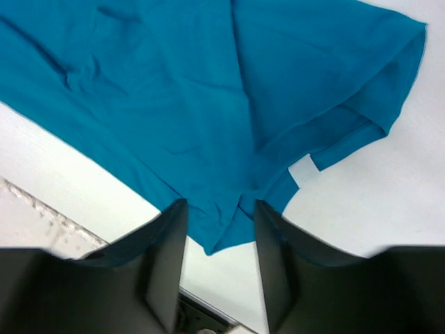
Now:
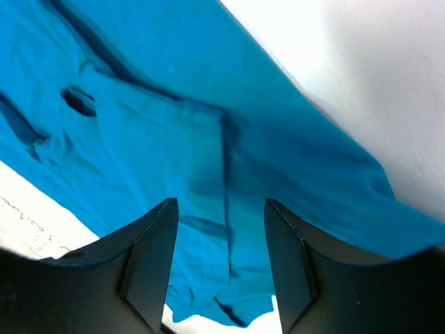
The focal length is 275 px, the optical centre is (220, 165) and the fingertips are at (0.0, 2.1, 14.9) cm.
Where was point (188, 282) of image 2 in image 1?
[214, 192]
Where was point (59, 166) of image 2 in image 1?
[87, 95]
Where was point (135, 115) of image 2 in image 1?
out of view
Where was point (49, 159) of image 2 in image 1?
[80, 86]
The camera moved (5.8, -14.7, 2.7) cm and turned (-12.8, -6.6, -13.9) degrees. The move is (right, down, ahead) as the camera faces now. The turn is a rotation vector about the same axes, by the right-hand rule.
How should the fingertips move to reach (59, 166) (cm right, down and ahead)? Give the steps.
Same point in image 1: (87, 95)
Lens distortion: small
Without the rotation = (87, 95) rotated by (12.8, 6.6, 13.9) degrees = (142, 1)
Shift in y = 1 - 166 = -165 px
Pixels from centre = 1 - 165 = -164 px
Depth = (focal length * move down - pixels from centre * move ahead) / shift = (275 * (-14.7) - (-164) * 2.7) / (-165) = (-4042.5 - (-442.8)) / (-165) = -3599.7 / (-165) = 21.8 cm
Right of the camera = (x - centre x) * depth / focal length = (59 - 220) * 21.8 / 275 = -12.8 cm
Down from the camera = (y - centre y) * depth / focal length = (166 - 165) * 21.8 / 275 = 0.1 cm
From the fingertips = (right, down, depth) - fingertips = (-12.8, 0.1, 21.8) - (0.0, 2.1, 14.9) = (-12.8, -2.0, 6.9) cm
Between the fingers? no
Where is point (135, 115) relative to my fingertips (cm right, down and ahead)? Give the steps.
Same point in image 1: out of view, so can't triangulate
Depth ≈ 14.1 cm
Right of the camera = (x - centre x) * depth / focal length = (135 - 220) * 14.1 / 275 = -4.4 cm
Down from the camera = (y - centre y) * depth / focal length = (115 - 165) * 14.1 / 275 = -2.6 cm
From the fingertips = (right, down, depth) - fingertips = (-4.4, -2.6, 14.1) - (0.0, 2.1, 14.9) = (-4.4, -4.7, -0.8) cm
Between the fingers? no
